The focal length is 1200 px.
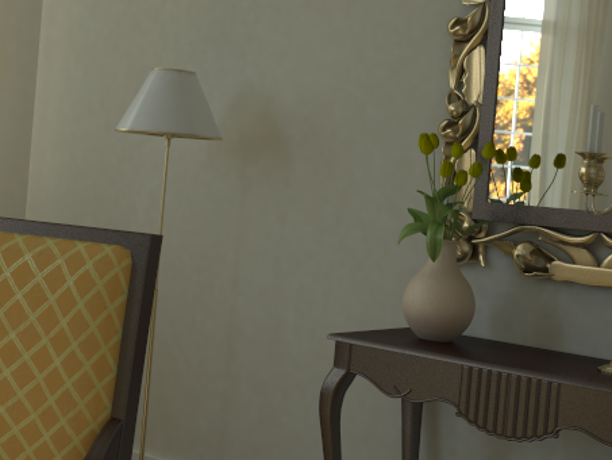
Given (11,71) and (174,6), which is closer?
(174,6)

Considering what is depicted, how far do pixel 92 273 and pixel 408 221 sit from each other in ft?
6.58

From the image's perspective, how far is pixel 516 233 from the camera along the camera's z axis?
12.1 ft

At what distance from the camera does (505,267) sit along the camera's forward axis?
375cm

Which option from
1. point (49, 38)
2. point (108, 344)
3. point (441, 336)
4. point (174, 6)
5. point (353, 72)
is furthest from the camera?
point (49, 38)

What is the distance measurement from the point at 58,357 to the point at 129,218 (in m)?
2.66

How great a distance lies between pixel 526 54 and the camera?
12.0ft

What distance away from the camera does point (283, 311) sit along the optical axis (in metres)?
4.26

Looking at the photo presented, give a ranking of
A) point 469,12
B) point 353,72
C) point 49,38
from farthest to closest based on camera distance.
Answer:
point 49,38 → point 353,72 → point 469,12

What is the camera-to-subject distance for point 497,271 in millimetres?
3764

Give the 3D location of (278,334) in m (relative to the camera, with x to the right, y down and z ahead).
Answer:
(-0.10, 0.37, 4.26)

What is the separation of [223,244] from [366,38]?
94cm

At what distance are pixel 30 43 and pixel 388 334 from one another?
7.65 ft

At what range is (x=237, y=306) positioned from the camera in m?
4.38

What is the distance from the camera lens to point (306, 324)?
4.19 metres

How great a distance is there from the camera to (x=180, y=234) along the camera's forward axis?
4553 mm

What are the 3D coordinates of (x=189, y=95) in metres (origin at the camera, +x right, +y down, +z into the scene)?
(-0.40, -0.46, 4.08)

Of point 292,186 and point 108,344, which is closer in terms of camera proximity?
point 108,344

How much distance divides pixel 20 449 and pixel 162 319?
8.24 feet

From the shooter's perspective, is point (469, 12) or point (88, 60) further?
point (88, 60)

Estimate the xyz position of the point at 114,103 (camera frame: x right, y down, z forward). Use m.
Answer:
(-0.77, -0.51, 4.78)

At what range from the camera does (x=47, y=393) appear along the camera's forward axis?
2.08m

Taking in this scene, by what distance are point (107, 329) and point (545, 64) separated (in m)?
2.00
